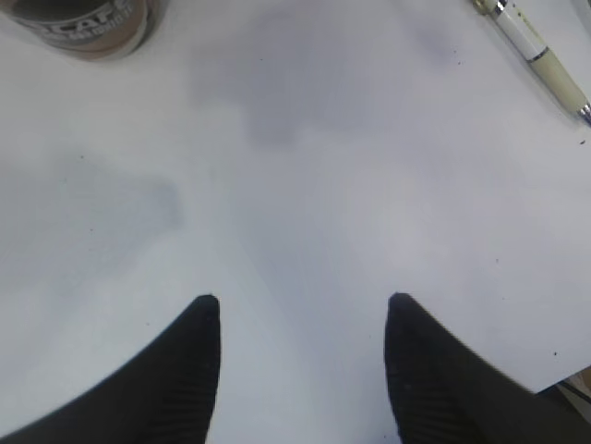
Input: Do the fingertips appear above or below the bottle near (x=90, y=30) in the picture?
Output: Below.
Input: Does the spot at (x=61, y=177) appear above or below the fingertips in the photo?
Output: Above.
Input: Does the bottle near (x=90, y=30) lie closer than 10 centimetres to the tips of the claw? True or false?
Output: False.
